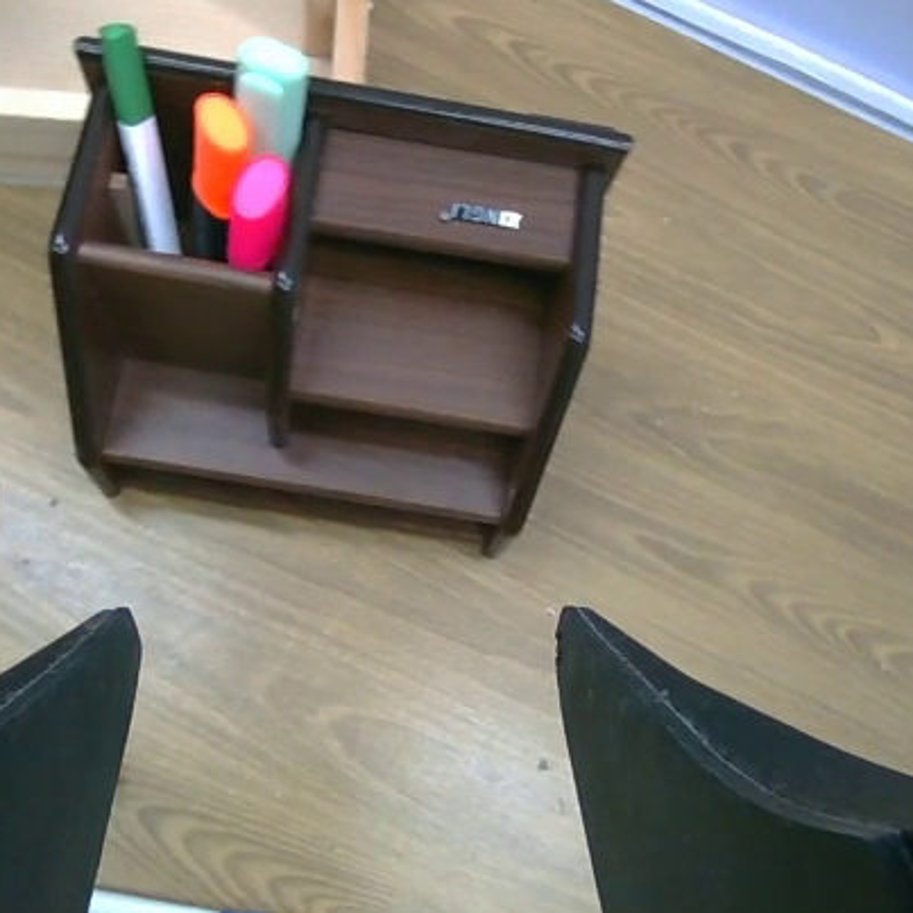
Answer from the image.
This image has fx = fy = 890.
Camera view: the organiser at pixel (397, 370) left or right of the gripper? Confirmed: right.
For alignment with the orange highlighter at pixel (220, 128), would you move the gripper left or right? Easy: left.
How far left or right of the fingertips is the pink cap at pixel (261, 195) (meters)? That's 0.030 meters to the left.
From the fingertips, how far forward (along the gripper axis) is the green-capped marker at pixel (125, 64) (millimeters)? Approximately 227 millimeters.
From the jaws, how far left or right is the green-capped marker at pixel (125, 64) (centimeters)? 7.8 centimeters to the left.
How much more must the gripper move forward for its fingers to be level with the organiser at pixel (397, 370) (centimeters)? Approximately 18.1 centimeters.
